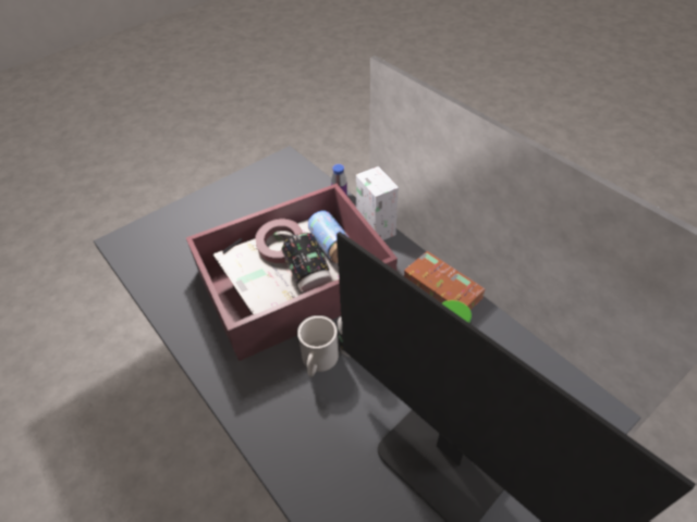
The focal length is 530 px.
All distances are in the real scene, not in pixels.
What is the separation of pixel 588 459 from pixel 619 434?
8.3 cm

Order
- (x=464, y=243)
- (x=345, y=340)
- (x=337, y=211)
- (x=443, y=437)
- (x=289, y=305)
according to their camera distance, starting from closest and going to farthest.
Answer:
1. (x=443, y=437)
2. (x=345, y=340)
3. (x=289, y=305)
4. (x=337, y=211)
5. (x=464, y=243)

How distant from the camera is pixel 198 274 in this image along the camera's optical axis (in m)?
1.32

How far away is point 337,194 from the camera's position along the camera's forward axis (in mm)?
1353

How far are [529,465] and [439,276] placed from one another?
553 mm

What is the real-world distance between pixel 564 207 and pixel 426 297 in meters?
0.83

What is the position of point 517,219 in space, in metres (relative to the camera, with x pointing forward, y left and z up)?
(1.538, -0.495, 0.123)

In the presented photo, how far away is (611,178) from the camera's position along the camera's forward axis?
2.62 m

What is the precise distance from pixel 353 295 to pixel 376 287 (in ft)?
0.27

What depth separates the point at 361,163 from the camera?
2748mm

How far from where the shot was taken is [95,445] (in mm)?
1763

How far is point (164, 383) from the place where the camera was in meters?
1.91

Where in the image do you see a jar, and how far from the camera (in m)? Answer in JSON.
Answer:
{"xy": [306, 261], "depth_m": 1.133}

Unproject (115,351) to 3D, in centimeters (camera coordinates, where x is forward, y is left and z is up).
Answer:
(200.8, 88.9, -34.8)

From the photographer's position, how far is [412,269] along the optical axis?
126.7cm

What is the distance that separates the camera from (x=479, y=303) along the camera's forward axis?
4.062 ft

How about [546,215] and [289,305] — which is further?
[546,215]

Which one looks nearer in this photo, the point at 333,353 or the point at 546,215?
the point at 333,353

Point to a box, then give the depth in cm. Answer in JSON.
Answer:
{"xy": [378, 201], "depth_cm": 127.3}

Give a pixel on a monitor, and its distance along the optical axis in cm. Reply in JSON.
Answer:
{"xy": [487, 413], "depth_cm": 77.2}
